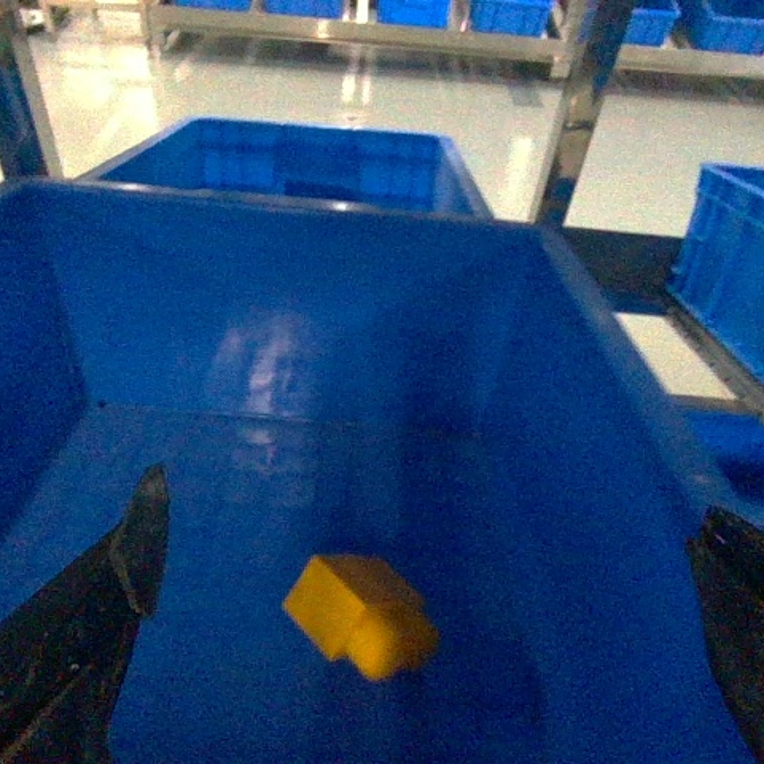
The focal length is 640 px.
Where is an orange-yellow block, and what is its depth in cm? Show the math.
Pixel: (350, 604)
Edge pixels: (323, 654), (400, 578)
Span in the image = √((400 − 323)² + (654 − 578)²) = 108 px
Real span ≈ 5.3 cm
Depth = focal length × real span / span in the image = 640 × 5.3 / 108 = 31.4 cm
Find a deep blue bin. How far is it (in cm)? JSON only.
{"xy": [397, 171], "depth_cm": 80.5}
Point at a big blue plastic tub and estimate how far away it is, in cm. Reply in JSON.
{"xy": [419, 390], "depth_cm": 47.7}
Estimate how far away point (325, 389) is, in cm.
48.0
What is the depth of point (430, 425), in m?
0.490
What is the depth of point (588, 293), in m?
0.339
